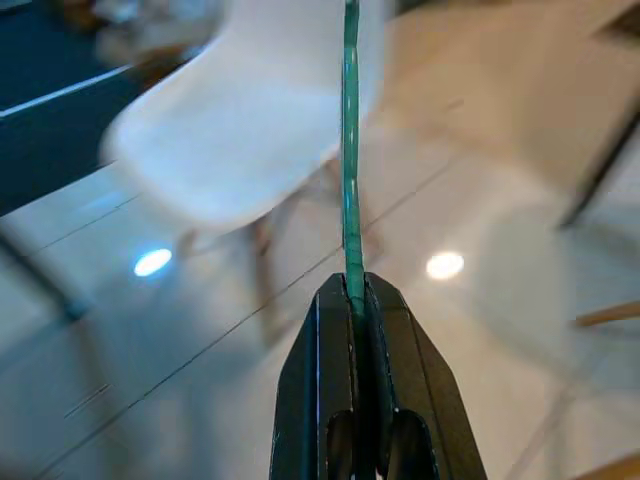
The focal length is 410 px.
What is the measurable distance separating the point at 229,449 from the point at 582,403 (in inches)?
25.38

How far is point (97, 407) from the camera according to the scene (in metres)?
0.782

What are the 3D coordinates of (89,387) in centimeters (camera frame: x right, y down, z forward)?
(-45.5, 30.3, 79.9)

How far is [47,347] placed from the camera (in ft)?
2.735

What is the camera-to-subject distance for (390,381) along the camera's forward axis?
68 millimetres

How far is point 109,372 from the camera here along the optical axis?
809 mm

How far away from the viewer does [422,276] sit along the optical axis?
0.876 m

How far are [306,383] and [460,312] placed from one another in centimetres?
82.0

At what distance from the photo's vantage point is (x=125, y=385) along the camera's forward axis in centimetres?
79.8

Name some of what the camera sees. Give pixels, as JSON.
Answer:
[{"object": "thin green hanger", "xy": [349, 149]}]

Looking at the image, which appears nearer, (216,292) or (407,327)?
(407,327)

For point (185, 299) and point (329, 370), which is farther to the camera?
point (185, 299)

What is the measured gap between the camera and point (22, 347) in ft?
2.747

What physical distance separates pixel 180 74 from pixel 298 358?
31.38 inches

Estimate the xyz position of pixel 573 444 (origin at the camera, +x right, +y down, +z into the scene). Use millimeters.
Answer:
(438, 365, 702)

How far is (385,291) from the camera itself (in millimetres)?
91

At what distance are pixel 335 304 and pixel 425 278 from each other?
0.825 metres
